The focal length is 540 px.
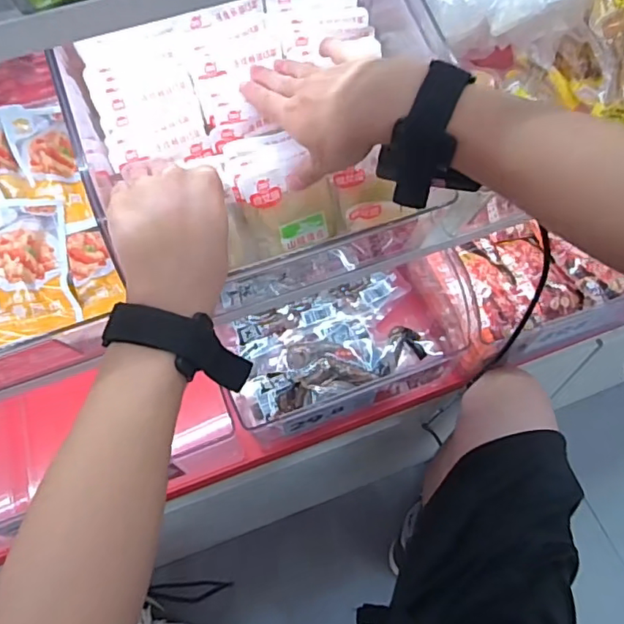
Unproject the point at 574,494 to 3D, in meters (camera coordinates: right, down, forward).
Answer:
(0.262, 0.183, 0.528)

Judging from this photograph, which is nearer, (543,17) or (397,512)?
(543,17)

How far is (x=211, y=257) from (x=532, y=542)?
1.314 feet

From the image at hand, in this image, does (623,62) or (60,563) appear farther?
(623,62)

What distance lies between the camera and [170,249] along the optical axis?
12.33 inches

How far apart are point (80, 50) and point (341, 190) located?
0.227 meters

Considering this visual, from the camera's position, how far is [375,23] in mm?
449

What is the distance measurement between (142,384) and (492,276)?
0.434 meters

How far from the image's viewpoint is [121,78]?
43.0 cm

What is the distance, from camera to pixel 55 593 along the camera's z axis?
0.238 m

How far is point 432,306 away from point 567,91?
25.6 cm

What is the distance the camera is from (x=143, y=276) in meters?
0.310

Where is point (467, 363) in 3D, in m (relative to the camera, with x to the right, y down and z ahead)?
(0.168, 0.057, 0.576)

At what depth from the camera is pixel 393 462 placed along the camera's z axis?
35.66 inches

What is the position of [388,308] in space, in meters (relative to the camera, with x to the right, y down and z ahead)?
(0.089, -0.003, 0.627)

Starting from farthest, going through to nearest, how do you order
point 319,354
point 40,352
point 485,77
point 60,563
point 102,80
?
point 319,354 > point 485,77 > point 102,80 > point 40,352 > point 60,563

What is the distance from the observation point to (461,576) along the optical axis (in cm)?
50.7

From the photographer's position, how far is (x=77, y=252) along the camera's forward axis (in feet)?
1.462

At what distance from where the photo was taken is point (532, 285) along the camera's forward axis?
59.3cm

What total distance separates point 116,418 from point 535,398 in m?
0.444

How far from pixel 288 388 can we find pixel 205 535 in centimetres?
40.3

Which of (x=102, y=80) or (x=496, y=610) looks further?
(x=496, y=610)

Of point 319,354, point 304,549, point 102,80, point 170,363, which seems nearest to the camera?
point 170,363
